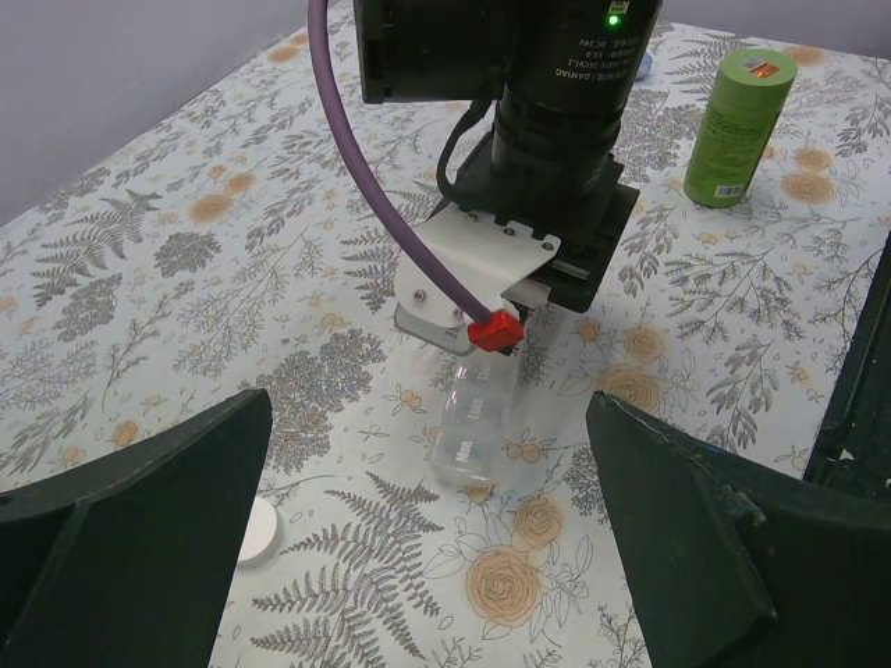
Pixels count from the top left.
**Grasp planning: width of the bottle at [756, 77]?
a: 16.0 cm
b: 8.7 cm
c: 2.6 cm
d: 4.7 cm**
d

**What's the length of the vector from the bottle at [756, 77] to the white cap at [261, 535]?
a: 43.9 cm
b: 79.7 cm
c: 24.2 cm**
a

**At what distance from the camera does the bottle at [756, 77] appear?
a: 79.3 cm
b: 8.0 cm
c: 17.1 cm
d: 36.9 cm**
d

